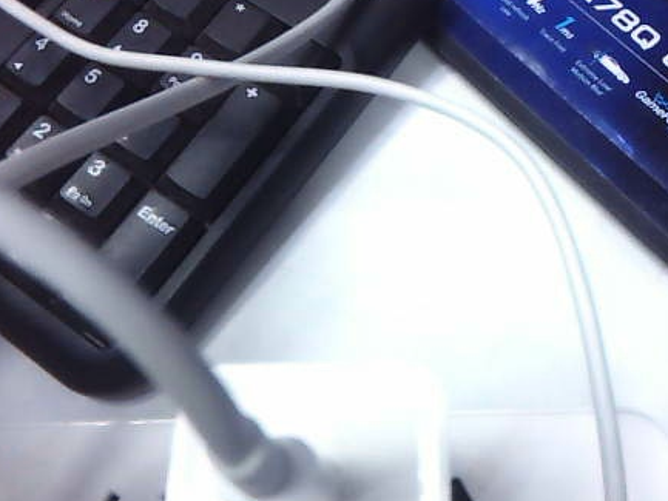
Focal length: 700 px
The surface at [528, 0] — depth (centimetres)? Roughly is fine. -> 21 cm
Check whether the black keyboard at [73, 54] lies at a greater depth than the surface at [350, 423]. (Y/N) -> Y
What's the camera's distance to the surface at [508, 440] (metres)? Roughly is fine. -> 0.14 m
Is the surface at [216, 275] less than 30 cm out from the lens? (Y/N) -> Y
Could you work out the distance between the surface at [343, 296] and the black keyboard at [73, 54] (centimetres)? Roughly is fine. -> 10 cm
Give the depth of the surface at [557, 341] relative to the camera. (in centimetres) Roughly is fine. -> 18 cm
